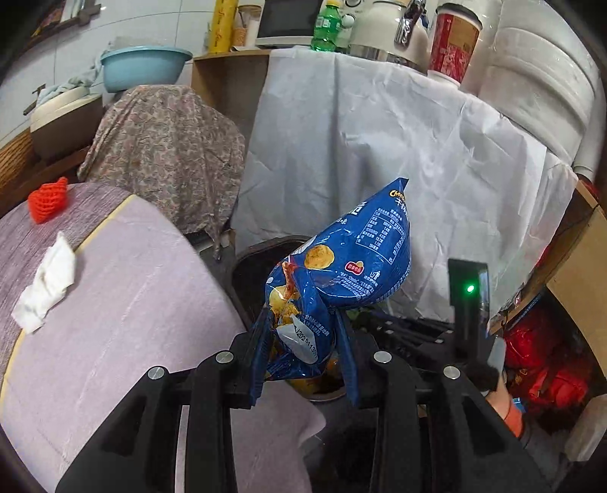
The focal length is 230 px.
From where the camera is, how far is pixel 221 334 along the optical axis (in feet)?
0.511

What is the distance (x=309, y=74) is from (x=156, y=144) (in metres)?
0.476

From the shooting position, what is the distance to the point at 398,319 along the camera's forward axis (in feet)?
0.827

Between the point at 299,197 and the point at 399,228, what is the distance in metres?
0.461

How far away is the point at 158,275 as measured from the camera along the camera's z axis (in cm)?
17.7

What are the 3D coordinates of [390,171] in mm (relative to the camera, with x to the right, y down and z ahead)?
(142, -138, 347)

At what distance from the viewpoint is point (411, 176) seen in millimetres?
333

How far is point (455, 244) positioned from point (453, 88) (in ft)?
0.882

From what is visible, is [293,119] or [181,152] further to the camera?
[181,152]

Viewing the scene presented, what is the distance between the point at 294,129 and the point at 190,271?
43.0cm

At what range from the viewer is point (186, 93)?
1.698 ft

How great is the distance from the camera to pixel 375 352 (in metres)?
0.078

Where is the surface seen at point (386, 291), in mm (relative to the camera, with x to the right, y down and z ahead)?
(47, 21, 126)

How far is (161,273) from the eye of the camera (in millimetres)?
179

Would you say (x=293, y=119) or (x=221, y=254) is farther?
(x=221, y=254)

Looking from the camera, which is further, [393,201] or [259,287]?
[259,287]

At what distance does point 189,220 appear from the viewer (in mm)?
812

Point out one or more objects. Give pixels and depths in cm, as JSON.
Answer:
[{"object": "dark trash bin", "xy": [262, 250], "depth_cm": 44.4}, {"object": "blue snack bag", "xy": [341, 273], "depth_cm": 11.8}, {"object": "tabletop", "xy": [113, 303], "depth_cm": 14.7}]
